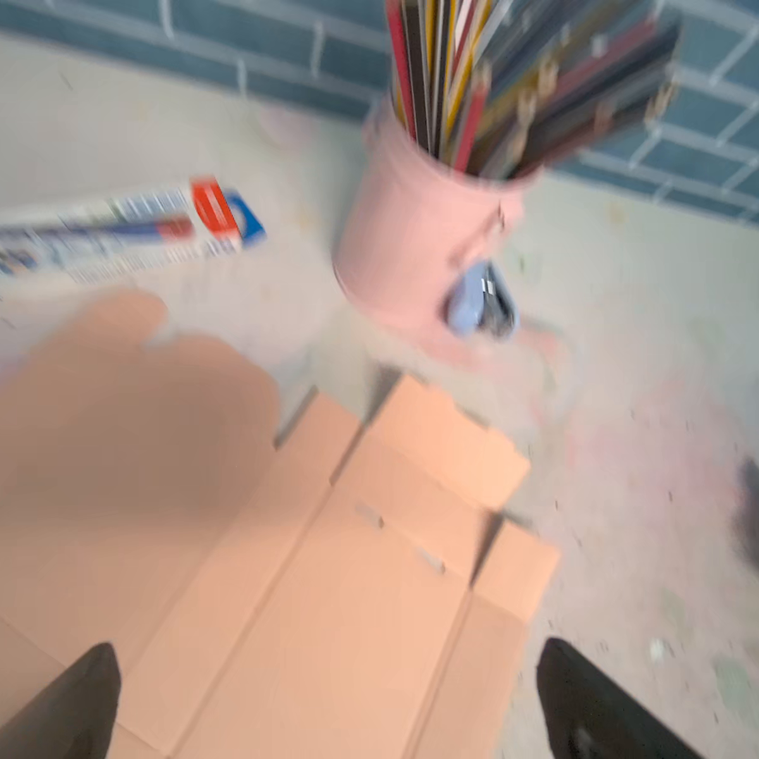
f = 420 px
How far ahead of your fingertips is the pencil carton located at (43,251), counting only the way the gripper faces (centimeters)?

21.3

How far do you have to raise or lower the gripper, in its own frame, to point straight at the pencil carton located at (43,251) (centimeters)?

up by 5.5

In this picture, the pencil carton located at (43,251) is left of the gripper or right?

left

